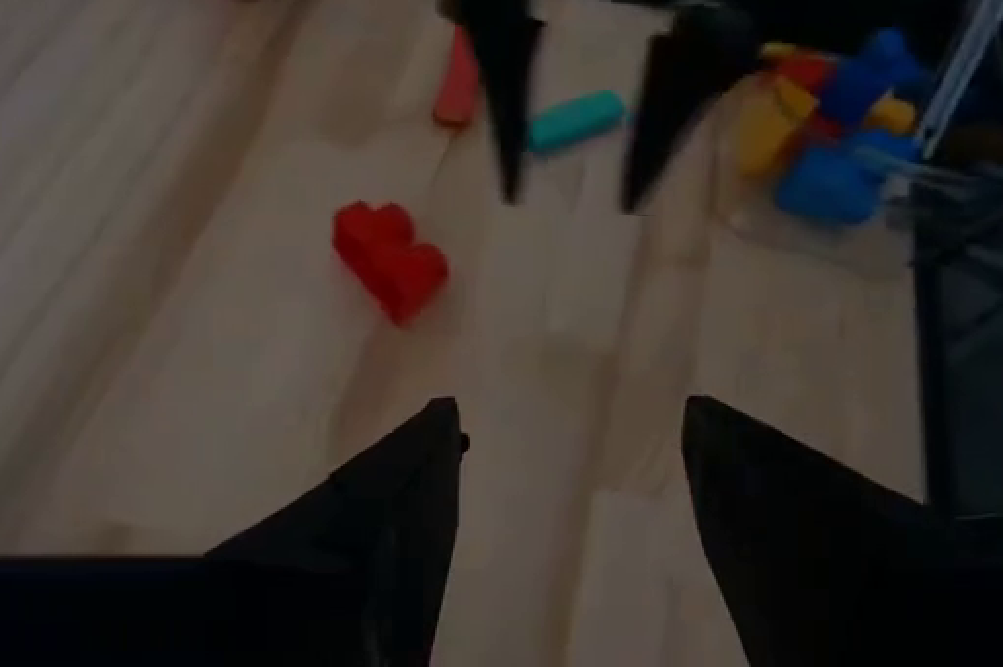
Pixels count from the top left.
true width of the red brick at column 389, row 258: 4.1 cm.
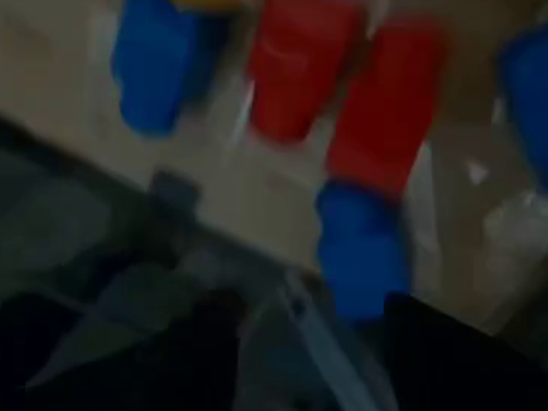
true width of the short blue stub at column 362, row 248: 3.8 cm.
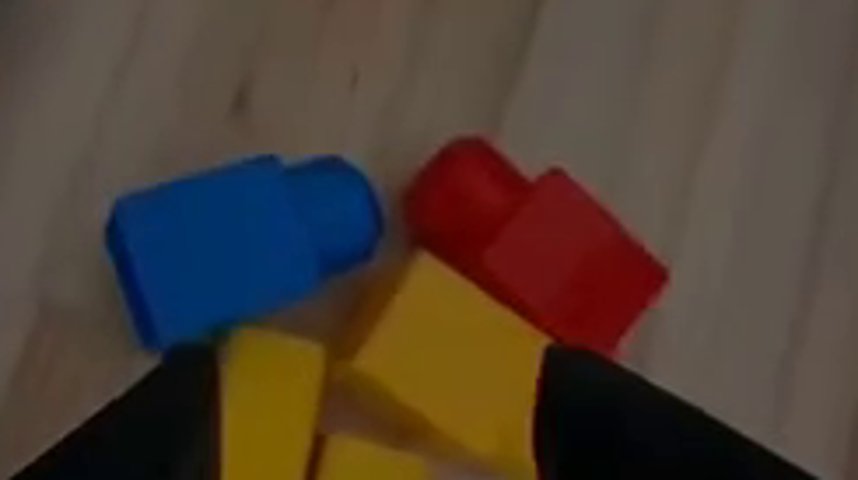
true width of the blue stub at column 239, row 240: 3.3 cm.
